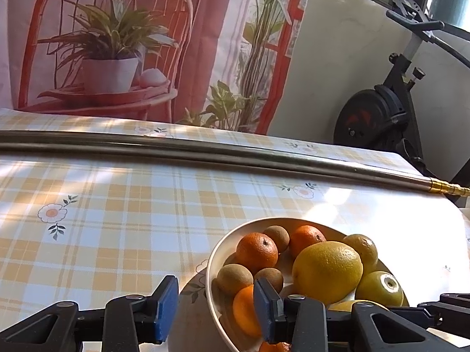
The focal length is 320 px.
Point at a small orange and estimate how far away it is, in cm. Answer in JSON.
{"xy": [307, 235], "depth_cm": 28.8}
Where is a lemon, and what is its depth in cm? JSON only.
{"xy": [328, 269], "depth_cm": 23.2}
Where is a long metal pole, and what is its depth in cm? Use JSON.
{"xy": [120, 145], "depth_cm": 38.8}
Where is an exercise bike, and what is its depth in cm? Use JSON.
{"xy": [377, 119], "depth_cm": 119.6}
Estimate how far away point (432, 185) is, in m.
0.522
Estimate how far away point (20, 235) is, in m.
0.255
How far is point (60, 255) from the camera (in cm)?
25.0
